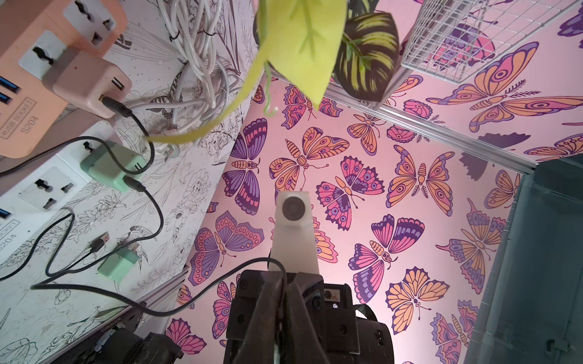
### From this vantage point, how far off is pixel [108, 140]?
Roughly 23.9 centimetres from the viewpoint.

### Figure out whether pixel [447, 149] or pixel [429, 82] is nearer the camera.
Pixel [429, 82] is nearer the lens.

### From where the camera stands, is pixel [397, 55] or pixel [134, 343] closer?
Pixel [397, 55] is closer.

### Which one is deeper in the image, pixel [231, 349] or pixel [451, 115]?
Pixel [451, 115] is the farther one.

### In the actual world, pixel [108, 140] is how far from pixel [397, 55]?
Best guess: 30.4 centimetres.

